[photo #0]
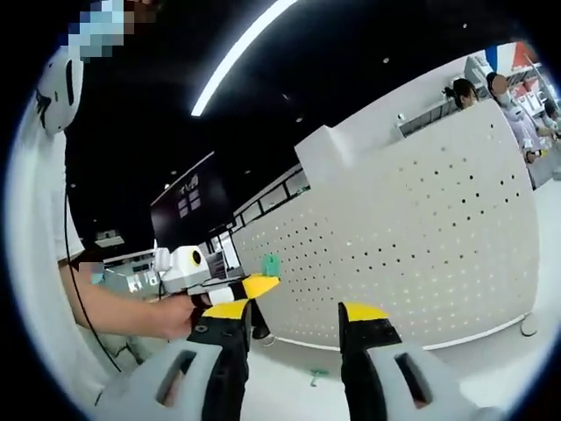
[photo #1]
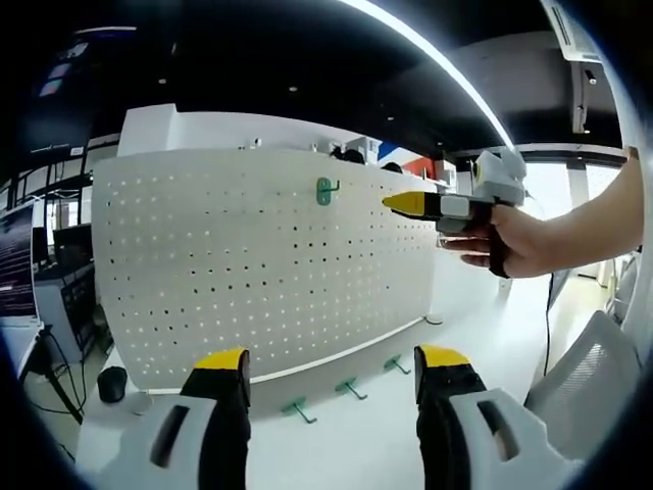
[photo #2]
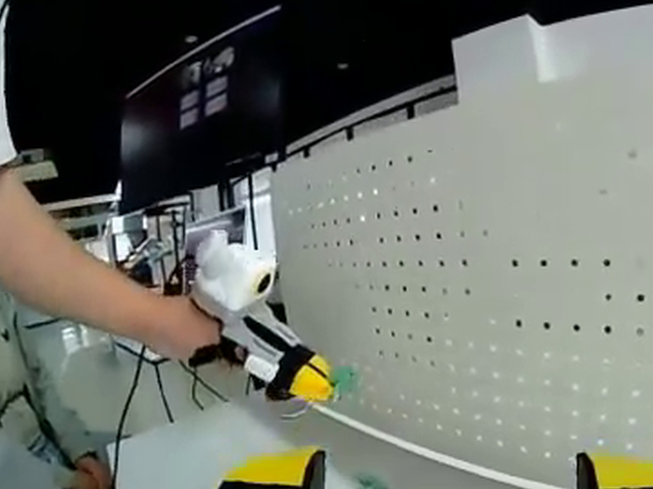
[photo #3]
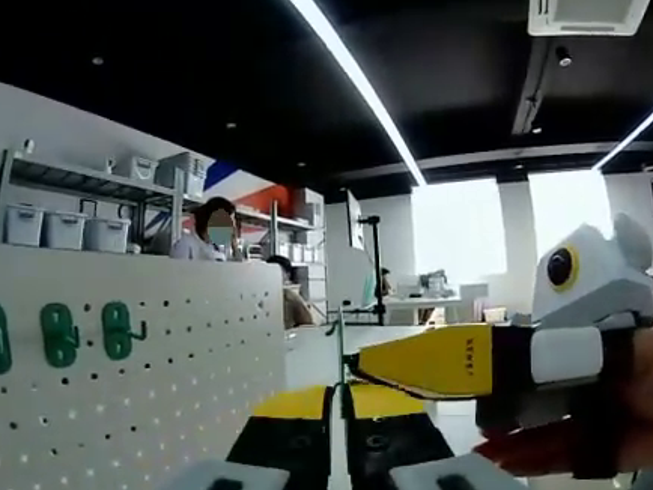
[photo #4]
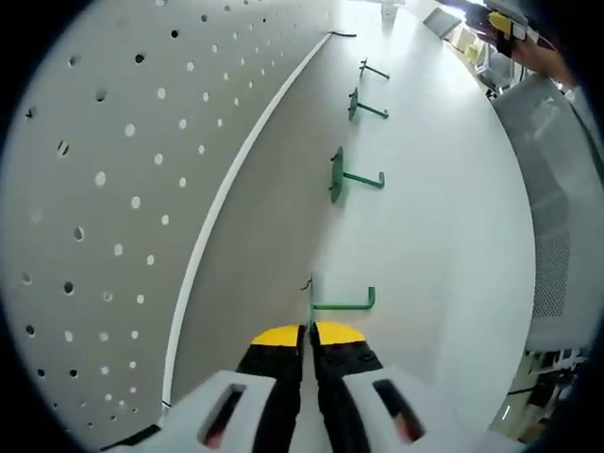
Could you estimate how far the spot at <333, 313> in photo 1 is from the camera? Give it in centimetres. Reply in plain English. The distance from the camera to the spot at <333, 313> in photo 1 is 37.8 centimeters.
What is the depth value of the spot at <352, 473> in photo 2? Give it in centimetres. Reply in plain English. The scene depth at the spot at <352, 473> in photo 2 is 38.5 centimeters.
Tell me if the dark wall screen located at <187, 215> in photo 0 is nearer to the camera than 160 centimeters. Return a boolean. true
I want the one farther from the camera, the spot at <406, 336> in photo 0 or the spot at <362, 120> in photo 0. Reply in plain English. Of the pair the spot at <406, 336> in photo 0 and the spot at <362, 120> in photo 0, the one farther out is the spot at <362, 120> in photo 0.
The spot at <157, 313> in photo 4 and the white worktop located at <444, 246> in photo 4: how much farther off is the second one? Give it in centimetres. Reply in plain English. From the viewpoint, the white worktop located at <444, 246> in photo 4 is farther than the spot at <157, 313> in photo 4 by approximately 3.0 centimeters.
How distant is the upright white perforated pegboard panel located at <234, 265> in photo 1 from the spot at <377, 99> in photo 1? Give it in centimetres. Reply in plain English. In the real scene, the spot at <377, 99> in photo 1 and the upright white perforated pegboard panel located at <234, 265> in photo 1 are separated by 307.0 centimeters, point to point.
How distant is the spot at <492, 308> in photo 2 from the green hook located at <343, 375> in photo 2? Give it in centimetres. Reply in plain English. Measured point to point, the green hook located at <343, 375> in photo 2 and the spot at <492, 308> in photo 2 are 16.0 centimeters apart.
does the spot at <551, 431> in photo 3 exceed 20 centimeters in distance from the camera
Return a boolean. false
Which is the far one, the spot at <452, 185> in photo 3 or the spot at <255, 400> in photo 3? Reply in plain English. Comparing the spot at <255, 400> in photo 3 and the spot at <452, 185> in photo 3, the more distant object is the spot at <452, 185> in photo 3.
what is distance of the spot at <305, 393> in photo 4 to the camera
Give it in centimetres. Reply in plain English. From the lens, the spot at <305, 393> in photo 4 is about 10.5 centimeters away.
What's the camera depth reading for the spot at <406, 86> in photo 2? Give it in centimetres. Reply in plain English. Looking through the camera, the spot at <406, 86> in photo 2 is about 372.5 centimeters away.
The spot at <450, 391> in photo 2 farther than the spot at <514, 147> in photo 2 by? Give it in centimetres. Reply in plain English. Depth-wise, the spot at <450, 391> in photo 2 exceeds the spot at <514, 147> in photo 2 by 8.1 centimeters.
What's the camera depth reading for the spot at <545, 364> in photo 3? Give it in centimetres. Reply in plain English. Looking through the camera, the spot at <545, 364> in photo 3 is about 8.8 centimeters away.
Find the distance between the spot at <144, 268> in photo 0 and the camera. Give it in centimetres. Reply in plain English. From the lens, the spot at <144, 268> in photo 0 is about 496.3 centimeters away.
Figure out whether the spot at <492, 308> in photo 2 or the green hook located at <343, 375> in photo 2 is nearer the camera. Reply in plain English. Of the green hook located at <343, 375> in photo 2 and the spot at <492, 308> in photo 2, the one in front from the camera's view is the spot at <492, 308> in photo 2.
